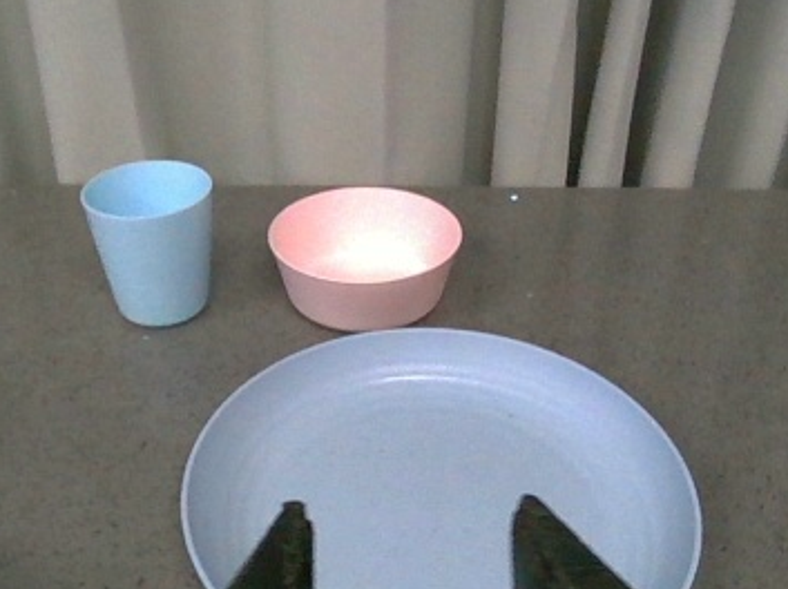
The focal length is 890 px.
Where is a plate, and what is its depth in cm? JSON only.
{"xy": [414, 433], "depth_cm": 45.5}
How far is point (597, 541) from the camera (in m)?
0.395
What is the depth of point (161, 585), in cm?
38.4
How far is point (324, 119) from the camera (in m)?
0.695
